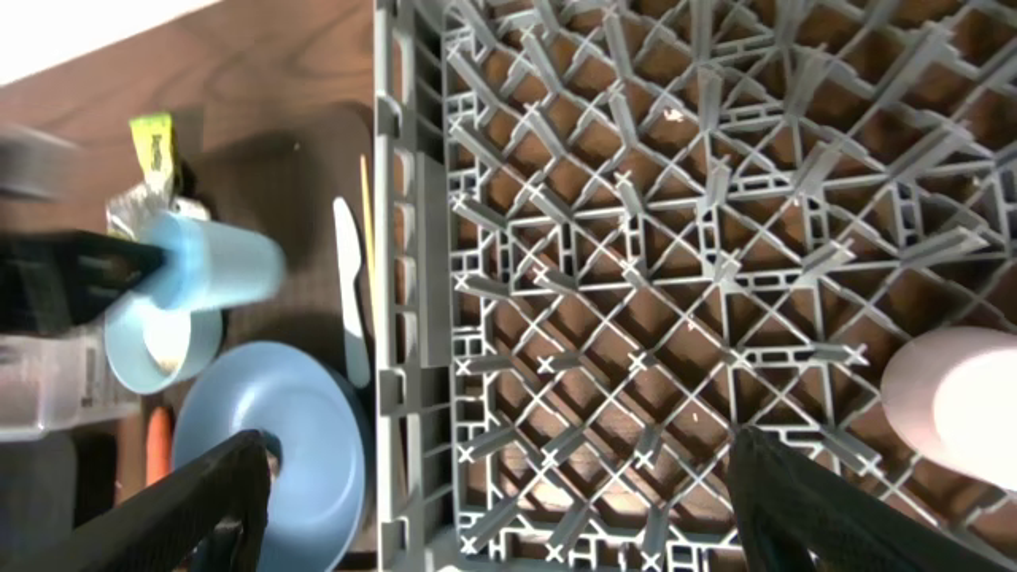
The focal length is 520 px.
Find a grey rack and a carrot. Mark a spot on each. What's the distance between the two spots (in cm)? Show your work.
Grey rack: at (892, 229), depth ≈ 31.6 cm
Carrot: at (161, 431), depth ≈ 50.8 cm
Difference across the image ≈ 60.8 cm
Depth difference = 50.8 - 31.6 = 19.2 cm
Total distance = sqrt(difference across the image^2 + depth difference^2) = sqrt(60.8^2 + 19.2^2) = 63.8 cm
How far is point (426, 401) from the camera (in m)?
0.38
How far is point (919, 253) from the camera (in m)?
0.30
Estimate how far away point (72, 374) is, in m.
0.47
